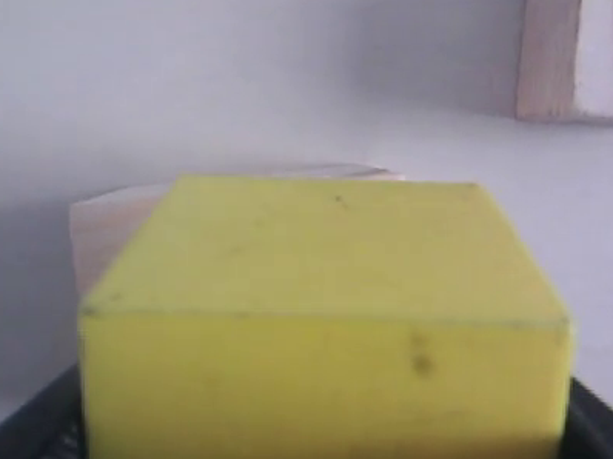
Give the pixel coordinates of the yellow cube. Answer: (324, 402)
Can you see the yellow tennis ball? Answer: nope
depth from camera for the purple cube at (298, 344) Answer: I can't tell, because I don't see any purple cube.
